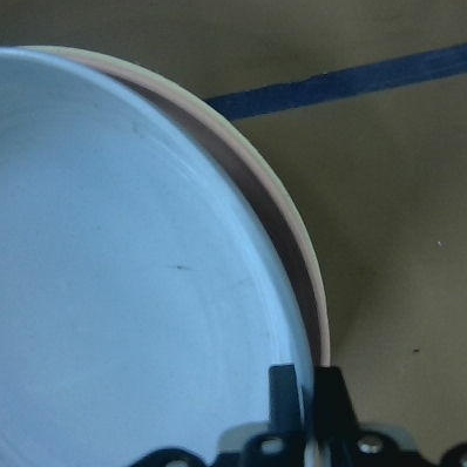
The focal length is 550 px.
Q1. whats the distance gripper tips -> the blue plate located at (x=87, y=288)
A1. 100 mm away.

Q2. How far ahead along the tool axis is the pink plate located at (x=279, y=217) from the TCP?
A2. Roughly 34 mm.

Q3. sideways and vertical correction to aim the gripper at the pink plate located at (x=279, y=217)?
A3. The offset is 7 mm to the left and 51 mm up.

